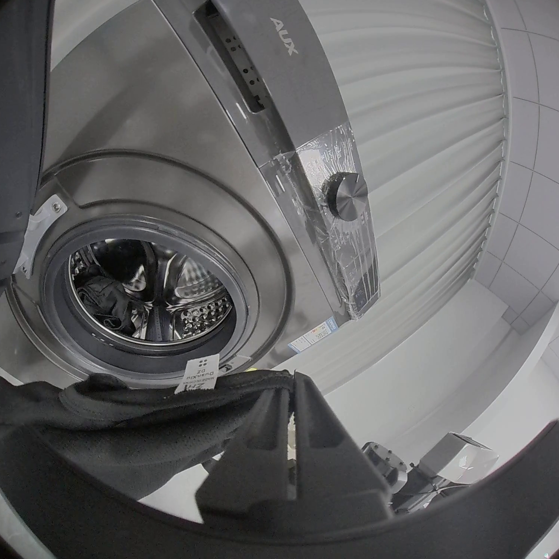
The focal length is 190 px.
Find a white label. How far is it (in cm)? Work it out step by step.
Location: (328, 327)
Opposite edges: (292, 349), (335, 322)
Span in pixels = √((335 − 292)² + (349 − 322)²) = 51 px
Real span ≈ 11.0 cm
Distance = focal length × real span / span in pixels = 190 × 11.0 / 51 = 41.0 cm
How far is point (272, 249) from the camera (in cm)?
25.0
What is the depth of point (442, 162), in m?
0.785
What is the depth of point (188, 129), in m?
0.134
